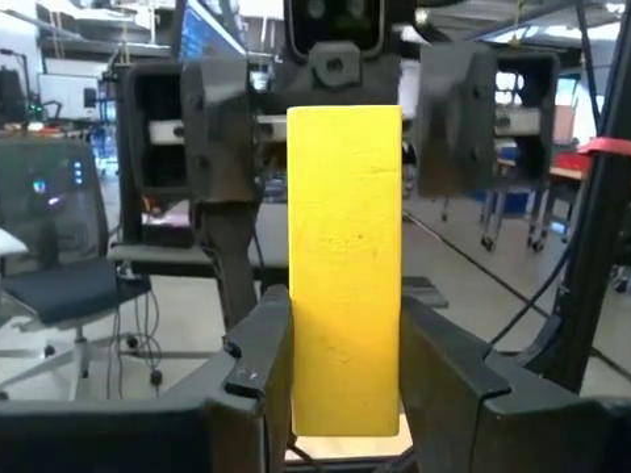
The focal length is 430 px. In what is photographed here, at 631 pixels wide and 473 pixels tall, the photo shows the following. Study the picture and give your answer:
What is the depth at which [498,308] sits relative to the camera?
10.365 ft

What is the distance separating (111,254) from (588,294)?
930 millimetres

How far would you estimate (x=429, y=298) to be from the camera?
102.0 centimetres

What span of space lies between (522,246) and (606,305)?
136.8 centimetres

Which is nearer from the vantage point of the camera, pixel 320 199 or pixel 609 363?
pixel 320 199

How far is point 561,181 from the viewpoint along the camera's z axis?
3.60m

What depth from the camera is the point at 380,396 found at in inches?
3.70

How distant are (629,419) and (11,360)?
2.79 m

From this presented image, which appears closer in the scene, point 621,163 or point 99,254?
point 621,163

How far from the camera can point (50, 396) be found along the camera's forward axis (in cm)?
193.0

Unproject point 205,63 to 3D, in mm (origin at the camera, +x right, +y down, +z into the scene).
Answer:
(-44, -70, 172)

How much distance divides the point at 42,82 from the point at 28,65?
0.851ft

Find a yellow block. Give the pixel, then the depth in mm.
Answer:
(345,250), 91 mm

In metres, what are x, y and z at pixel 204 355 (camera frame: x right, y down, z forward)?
(-0.619, 0.664, 2.357)

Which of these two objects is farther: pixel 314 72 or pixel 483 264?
pixel 483 264

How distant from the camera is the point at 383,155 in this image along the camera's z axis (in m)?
0.09

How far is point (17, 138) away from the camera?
1892 millimetres

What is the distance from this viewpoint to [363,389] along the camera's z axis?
9.4cm
